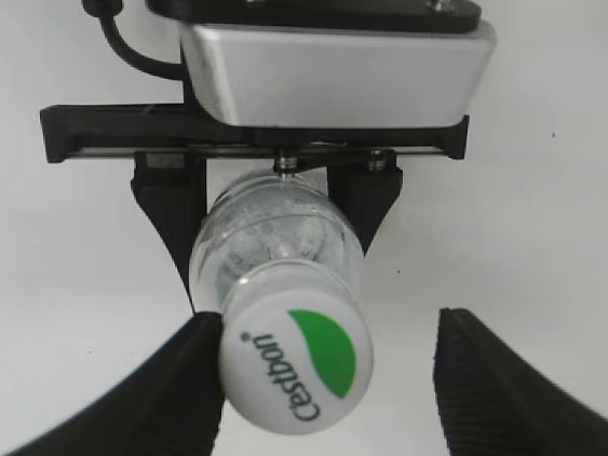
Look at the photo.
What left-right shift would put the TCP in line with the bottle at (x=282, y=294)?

1.0 cm left

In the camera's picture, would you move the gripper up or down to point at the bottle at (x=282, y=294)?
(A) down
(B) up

(B)

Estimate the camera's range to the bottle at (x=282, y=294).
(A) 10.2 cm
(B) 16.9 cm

(A)

